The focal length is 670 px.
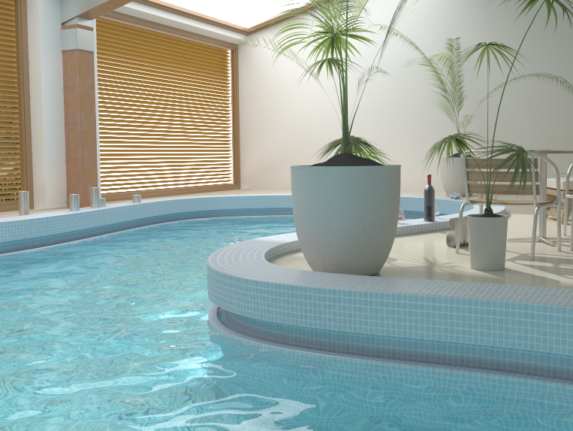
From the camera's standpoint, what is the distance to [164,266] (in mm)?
5957

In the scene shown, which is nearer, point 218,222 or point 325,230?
point 325,230

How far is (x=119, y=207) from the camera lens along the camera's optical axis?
342 inches

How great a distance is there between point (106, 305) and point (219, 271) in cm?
113

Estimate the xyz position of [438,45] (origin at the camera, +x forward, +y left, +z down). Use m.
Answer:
(11.84, -2.75, -3.07)

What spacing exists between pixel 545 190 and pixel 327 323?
9.19 feet

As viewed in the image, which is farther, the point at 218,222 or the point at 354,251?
the point at 218,222

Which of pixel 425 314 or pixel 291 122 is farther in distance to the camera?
pixel 291 122

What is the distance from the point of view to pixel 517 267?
408 centimetres

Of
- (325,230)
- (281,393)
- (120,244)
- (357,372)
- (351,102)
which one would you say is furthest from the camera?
(351,102)

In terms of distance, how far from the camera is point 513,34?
442 inches

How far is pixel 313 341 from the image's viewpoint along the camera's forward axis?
337 cm

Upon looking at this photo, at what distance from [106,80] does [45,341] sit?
25.9 ft

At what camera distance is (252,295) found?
345cm

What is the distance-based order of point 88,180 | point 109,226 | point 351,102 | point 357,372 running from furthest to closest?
1. point 351,102
2. point 88,180
3. point 109,226
4. point 357,372

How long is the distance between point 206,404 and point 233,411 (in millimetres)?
143

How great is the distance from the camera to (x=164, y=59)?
479 inches

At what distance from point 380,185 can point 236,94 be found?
34.4ft

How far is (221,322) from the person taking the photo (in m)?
3.93

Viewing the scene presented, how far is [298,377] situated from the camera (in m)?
2.94

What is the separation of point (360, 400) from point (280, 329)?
91cm

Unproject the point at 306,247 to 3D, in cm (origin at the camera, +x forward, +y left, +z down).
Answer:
(387, -11, 18)

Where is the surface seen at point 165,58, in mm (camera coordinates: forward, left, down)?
(12158, 2194, -2855)
